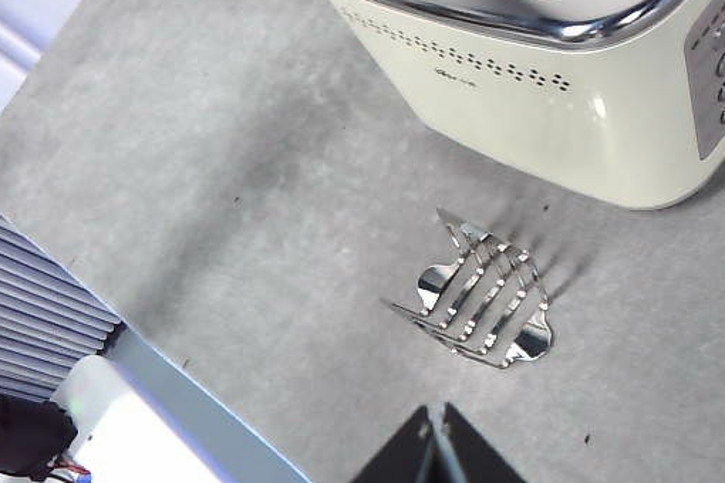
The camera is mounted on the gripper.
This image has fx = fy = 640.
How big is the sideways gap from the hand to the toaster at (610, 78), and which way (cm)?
7.8cm right

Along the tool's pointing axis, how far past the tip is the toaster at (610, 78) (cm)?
roughly 20.2cm

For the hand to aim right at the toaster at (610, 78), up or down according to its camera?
up

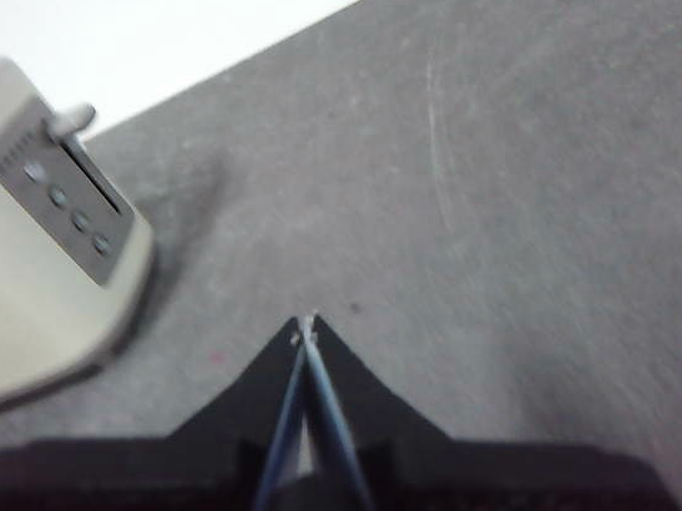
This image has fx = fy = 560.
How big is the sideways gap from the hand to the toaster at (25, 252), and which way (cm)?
16.0cm left

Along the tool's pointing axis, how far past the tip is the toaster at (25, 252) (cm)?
roughly 19.1cm

